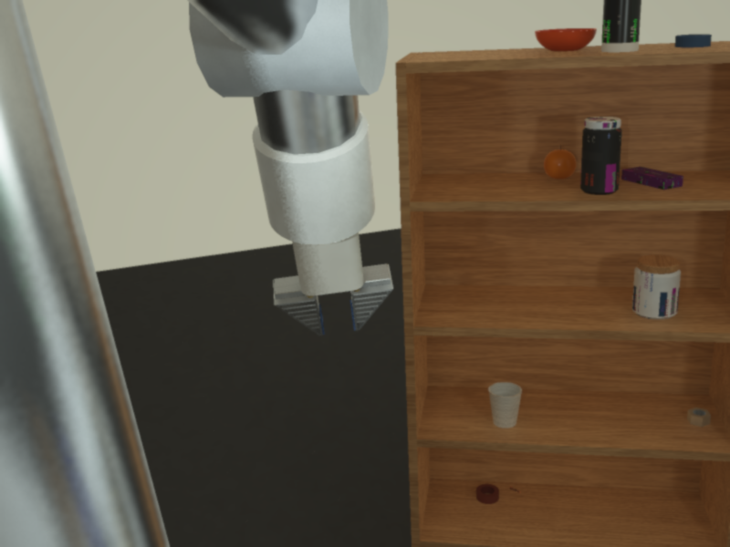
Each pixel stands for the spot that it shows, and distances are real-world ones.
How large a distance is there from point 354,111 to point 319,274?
13.0 cm

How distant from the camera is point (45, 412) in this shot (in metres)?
0.26

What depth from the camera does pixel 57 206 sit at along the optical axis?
0.24m

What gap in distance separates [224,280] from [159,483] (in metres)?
1.85

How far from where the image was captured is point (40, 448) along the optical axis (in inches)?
10.20

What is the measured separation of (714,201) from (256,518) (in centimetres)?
148.9

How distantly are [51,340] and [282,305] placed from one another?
356mm

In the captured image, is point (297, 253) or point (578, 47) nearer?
point (297, 253)

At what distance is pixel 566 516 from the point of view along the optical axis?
1.77 m

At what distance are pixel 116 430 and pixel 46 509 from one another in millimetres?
33

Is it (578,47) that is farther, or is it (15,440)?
(578,47)

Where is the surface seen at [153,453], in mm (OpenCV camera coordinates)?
(-680, 580, 2606)

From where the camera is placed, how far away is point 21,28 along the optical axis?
9.03 inches

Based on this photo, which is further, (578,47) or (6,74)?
(578,47)

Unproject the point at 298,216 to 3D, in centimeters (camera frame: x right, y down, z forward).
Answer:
(-4.2, -3.7, 52.0)

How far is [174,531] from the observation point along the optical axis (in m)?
2.21

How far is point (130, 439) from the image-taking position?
11.46 inches

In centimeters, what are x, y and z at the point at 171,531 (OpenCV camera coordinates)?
(-53.0, 70.8, 221.5)

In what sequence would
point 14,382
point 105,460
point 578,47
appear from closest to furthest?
point 14,382 → point 105,460 → point 578,47

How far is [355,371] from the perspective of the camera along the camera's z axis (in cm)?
310.5

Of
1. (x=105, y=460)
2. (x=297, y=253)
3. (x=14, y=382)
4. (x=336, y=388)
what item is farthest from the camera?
(x=336, y=388)

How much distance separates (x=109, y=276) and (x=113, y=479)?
167.34 inches

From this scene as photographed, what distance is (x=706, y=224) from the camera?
163.4cm
